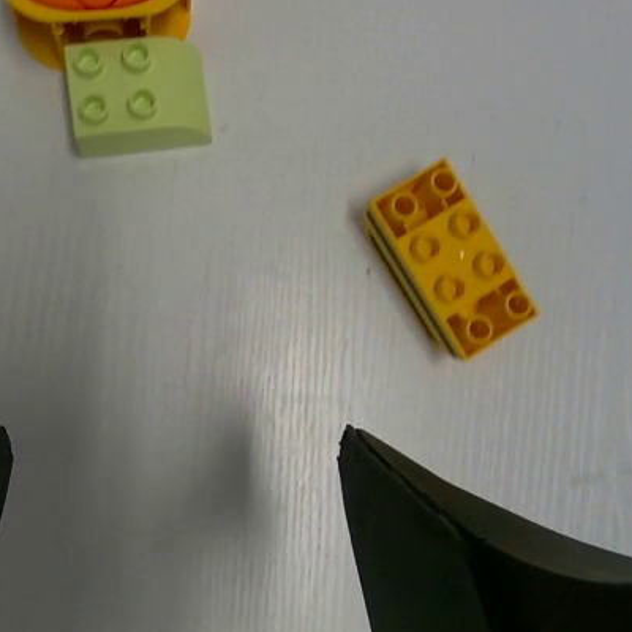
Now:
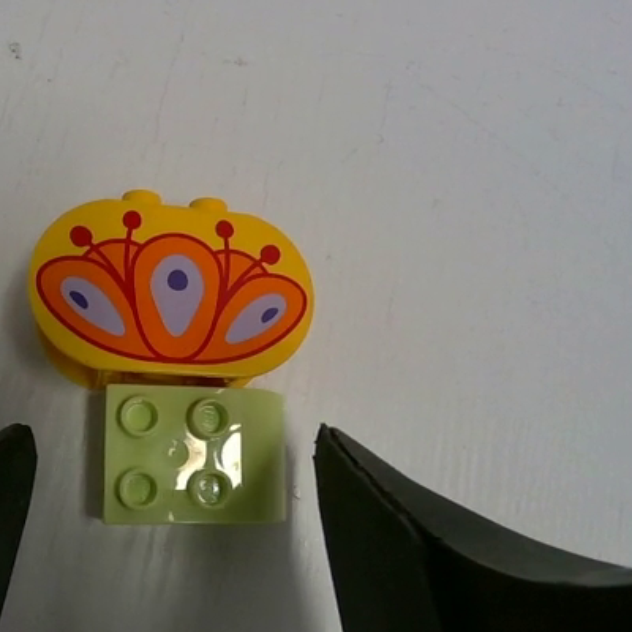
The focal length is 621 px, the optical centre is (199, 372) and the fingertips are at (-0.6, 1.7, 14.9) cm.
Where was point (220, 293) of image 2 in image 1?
out of view
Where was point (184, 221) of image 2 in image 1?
out of view
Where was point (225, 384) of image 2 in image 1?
[143, 28]
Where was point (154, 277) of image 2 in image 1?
out of view
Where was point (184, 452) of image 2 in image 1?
[122, 80]
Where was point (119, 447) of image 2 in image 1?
[78, 85]
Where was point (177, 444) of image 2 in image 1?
[116, 76]
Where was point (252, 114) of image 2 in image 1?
out of view
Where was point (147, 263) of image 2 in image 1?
out of view
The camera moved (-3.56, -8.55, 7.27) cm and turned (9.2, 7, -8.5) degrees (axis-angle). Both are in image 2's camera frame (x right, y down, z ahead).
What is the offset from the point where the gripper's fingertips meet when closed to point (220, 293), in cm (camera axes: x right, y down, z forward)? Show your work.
Same point in image 1: out of view, so can't triangulate
Estimated depth ≈ 13.6 cm
Right of the camera = (x − centre x) × depth ÷ focal length = (220 − 199) × 13.6 ÷ 621 = 0.5 cm
Down from the camera = (y − centre y) × depth ÷ focal length = (293 − 372) × 13.6 ÷ 621 = -1.7 cm
Offset = (right, down, depth) − fingertips = (0.5, -1.7, 13.6) − (-0.6, 1.7, 14.9) = (1.1, -3.4, -1.3) cm
Would closing now pinch that exact spot? no
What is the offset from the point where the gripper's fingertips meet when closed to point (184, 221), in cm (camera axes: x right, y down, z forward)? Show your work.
Same point in image 1: out of view, so can't triangulate
Estimated depth ≈ 13.8 cm
Right of the camera = (x − centre x) × depth ÷ focal length = (184 − 199) × 13.8 ÷ 621 = -0.3 cm
Down from the camera = (y − centre y) × depth ÷ focal length = (221 − 372) × 13.8 ÷ 621 = -3.4 cm
Offset = (right, down, depth) − fingertips = (-0.3, -3.4, 13.8) − (-0.6, 1.7, 14.9) = (0.3, -5.1, -1.1) cm
Would closing now pinch that exact spot? no
